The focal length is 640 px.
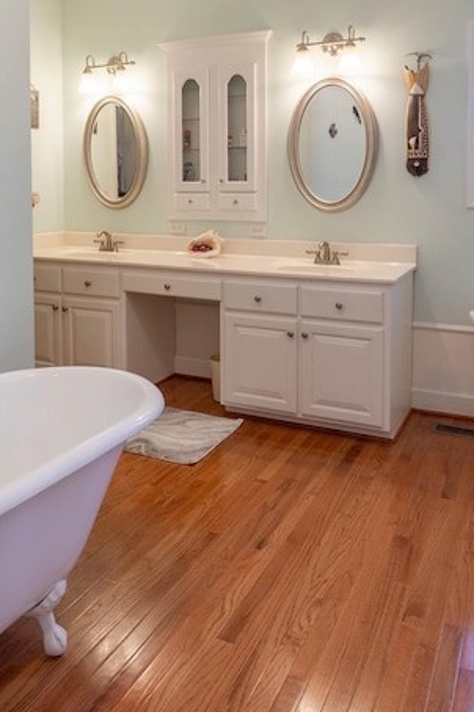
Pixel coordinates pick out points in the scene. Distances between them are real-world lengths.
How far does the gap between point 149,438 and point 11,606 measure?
1.65 m

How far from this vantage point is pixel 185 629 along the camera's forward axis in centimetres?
206

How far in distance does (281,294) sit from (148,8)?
215 centimetres

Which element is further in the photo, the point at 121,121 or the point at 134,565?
the point at 121,121

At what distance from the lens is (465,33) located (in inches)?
120

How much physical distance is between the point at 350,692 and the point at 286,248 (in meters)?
2.45

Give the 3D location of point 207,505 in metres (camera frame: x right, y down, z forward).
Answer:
(-0.11, 0.56, 2.74)

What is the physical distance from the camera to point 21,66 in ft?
7.76

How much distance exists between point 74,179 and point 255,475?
8.38 ft

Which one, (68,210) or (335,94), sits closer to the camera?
(335,94)

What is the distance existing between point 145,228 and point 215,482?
6.39ft

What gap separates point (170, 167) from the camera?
399 centimetres

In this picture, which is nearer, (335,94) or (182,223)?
(335,94)

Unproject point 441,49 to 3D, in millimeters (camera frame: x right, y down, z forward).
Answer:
(1094, -1630, 3125)

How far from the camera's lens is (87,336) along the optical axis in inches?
154

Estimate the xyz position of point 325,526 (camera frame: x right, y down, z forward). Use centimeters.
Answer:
(33, 60, 258)

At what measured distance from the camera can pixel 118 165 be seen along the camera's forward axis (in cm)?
417

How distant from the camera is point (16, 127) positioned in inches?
94.3

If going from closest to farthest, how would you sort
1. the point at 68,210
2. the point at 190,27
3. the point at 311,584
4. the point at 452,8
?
1. the point at 311,584
2. the point at 452,8
3. the point at 190,27
4. the point at 68,210

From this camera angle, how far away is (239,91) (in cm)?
366

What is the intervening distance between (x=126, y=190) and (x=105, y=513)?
227cm

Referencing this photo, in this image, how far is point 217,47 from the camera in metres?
3.64

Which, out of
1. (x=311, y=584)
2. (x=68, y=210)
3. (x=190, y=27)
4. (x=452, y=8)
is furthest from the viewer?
(x=68, y=210)
